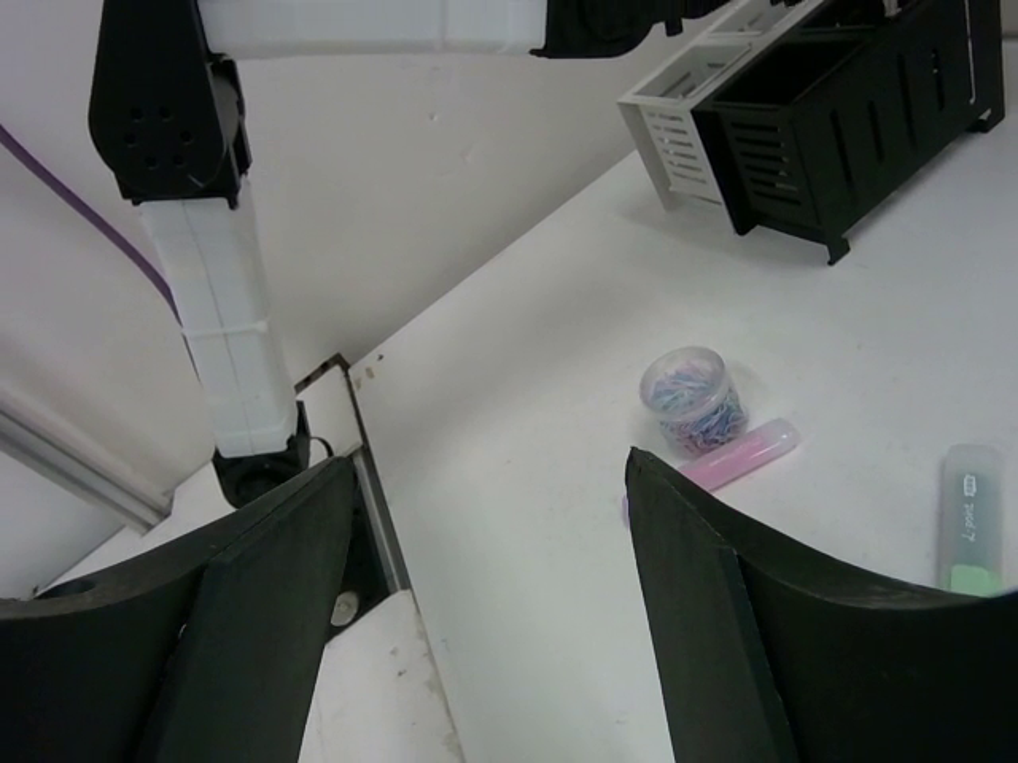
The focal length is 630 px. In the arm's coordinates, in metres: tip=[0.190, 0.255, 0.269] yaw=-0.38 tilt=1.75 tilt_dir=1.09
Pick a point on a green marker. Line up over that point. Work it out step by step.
Green marker: pixel (972, 523)
Spot straight below the gripper: below the image
Gap right in the image ≈ 0.138 m
Gap up in the image ≈ 0.091 m
Image right, in the arm's axes = (cos(yaw), sin(yaw)) = (cos(-0.38), sin(-0.38)) = (0.929, -0.371)
Image up, in the arm's axes = (-sin(yaw), cos(yaw)) = (0.371, 0.929)
Move = gap right × image right + gap up × image up = 0.138 × (0.929, -0.371) + 0.091 × (0.371, 0.929) = (0.162, 0.033) m
Target = tip + move = (0.190, 0.255) + (0.162, 0.033) = (0.352, 0.288) m
Distance to move = √(0.162² + 0.033²) = 0.165 m
Already lined up (within 0.02 m)? 0.165 ≥ 0.02, so no
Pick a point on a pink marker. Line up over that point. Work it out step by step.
Pink marker: pixel (738, 457)
Spot straight below the gripper: below the image
Gap right in the image ≈ 0.048 m
Gap up in the image ≈ 0.180 m
Image right, in the arm's axes = (cos(yaw), sin(yaw)) = (cos(-0.38), sin(-0.38)) = (0.929, -0.371)
Image up, in the arm's axes = (-sin(yaw), cos(yaw)) = (0.371, 0.929)
Move = gap right × image right + gap up × image up = 0.048 × (0.929, -0.371) + 0.180 × (0.371, 0.929) = (0.111, 0.149) m
Target = tip + move = (0.190, 0.255) + (0.111, 0.149) = (0.301, 0.404) m
Distance to move = √(0.111² + 0.149²) = 0.186 m
Already lined up (within 0.02 m)? 0.186 ≥ 0.02, so no
